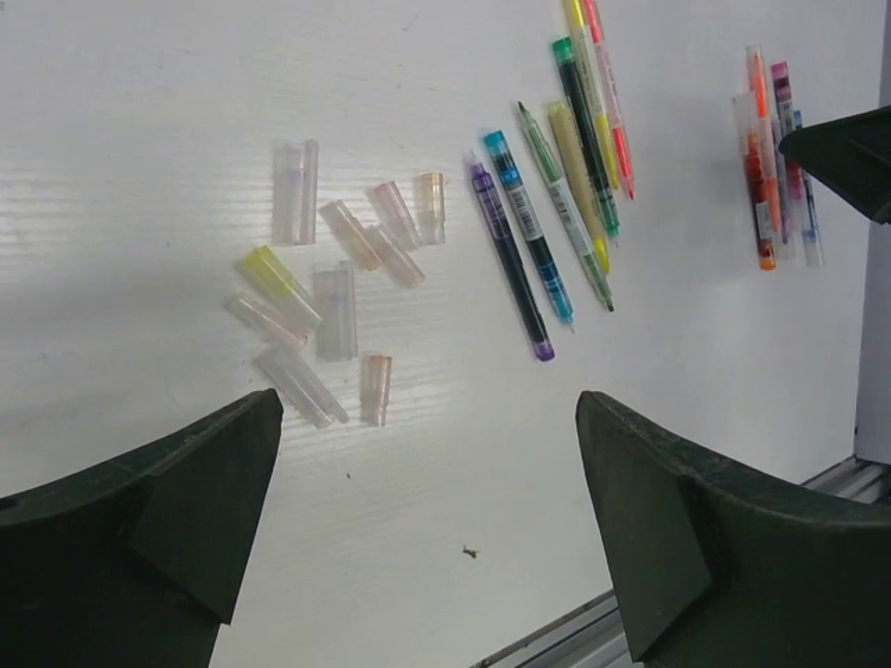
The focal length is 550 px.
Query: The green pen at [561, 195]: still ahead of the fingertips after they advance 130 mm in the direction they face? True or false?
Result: true
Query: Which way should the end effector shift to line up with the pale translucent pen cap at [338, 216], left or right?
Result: left
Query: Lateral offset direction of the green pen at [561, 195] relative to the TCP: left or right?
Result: right
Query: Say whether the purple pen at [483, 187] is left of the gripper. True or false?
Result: false
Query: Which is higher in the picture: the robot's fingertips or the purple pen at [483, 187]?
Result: the purple pen at [483, 187]
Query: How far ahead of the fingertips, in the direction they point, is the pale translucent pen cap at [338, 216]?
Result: 110 mm
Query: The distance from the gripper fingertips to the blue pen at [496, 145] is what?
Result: 173 mm
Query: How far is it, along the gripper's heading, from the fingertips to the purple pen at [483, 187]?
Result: 150 mm
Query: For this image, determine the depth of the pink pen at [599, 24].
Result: 303 mm
